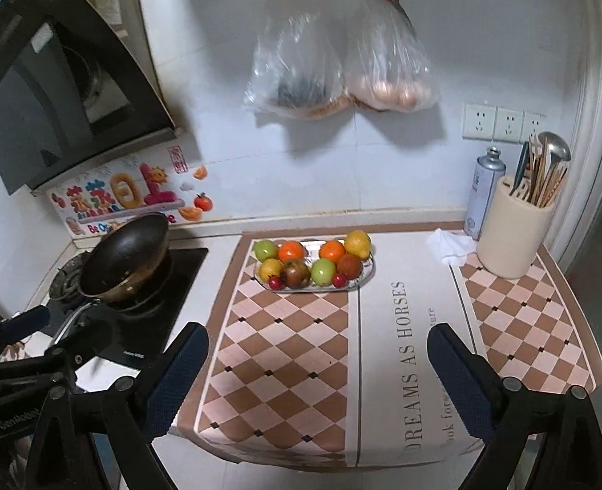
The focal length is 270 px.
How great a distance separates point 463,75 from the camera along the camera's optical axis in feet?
1.449

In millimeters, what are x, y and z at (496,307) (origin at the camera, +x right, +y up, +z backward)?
(416, -134, -467)

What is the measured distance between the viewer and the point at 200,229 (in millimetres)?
816

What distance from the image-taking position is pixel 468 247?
0.603 m

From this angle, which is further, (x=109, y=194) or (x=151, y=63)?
(x=109, y=194)

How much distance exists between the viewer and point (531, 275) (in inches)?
19.60

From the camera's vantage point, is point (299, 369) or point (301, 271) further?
point (301, 271)

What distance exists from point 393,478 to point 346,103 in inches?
50.54

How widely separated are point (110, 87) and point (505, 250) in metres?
0.976

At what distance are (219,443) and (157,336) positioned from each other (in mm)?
287

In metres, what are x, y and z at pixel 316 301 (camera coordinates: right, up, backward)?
(0.033, -0.121, -0.579)

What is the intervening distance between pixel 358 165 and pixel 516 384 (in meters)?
0.633

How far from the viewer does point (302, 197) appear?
0.723 meters

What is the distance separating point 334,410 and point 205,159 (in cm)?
64.7

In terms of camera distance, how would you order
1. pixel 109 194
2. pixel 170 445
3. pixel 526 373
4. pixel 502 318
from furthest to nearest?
pixel 170 445
pixel 109 194
pixel 502 318
pixel 526 373

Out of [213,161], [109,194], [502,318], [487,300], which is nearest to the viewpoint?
[502,318]

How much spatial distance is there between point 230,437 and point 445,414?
365mm

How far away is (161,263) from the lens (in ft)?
1.964

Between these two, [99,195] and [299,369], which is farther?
[99,195]

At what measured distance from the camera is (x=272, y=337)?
1.735ft

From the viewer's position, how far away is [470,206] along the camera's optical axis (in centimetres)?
60.2

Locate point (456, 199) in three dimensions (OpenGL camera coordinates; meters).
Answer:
(0.427, 0.126, -0.663)

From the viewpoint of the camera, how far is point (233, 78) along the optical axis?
0.521m
